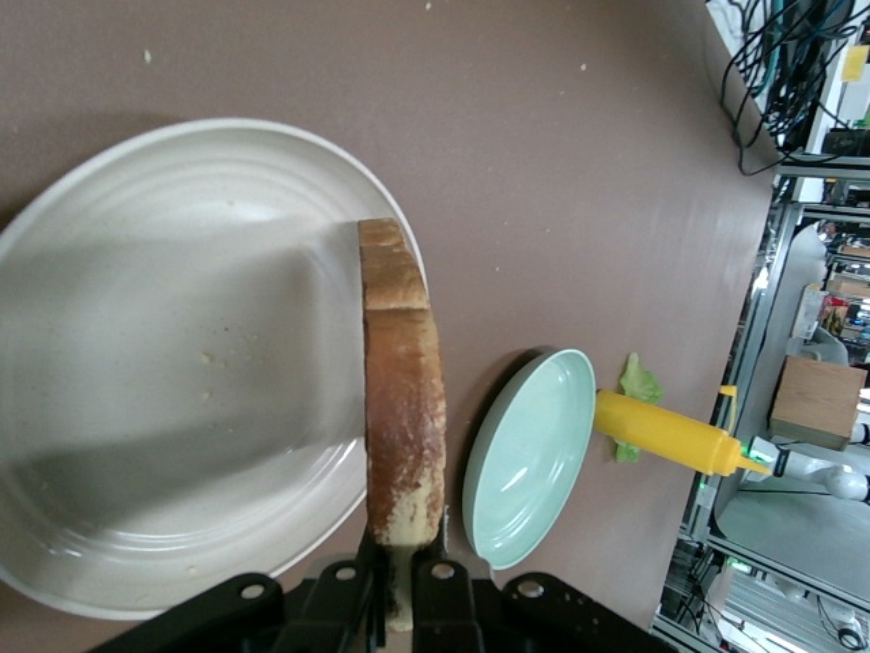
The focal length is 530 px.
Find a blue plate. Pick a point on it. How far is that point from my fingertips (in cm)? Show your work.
Where the fingertips would meet: pixel (406, 531), depth ≈ 16.4 cm
Blue plate: pixel (533, 438), depth ≈ 49.1 cm
Forward = object depth − fingertip depth = 49.1 − 16.4 = 32.7 cm
Right of the fingertips ≈ 9.8 cm
Down from the fingertips ≈ 3.7 cm
Total distance = √(forward² + right² + down²) = √(32.7² + 9.8² + 3.7²) = 34.3 cm
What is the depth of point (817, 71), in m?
0.993
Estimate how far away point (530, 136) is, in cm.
37.5
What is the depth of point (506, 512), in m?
0.476
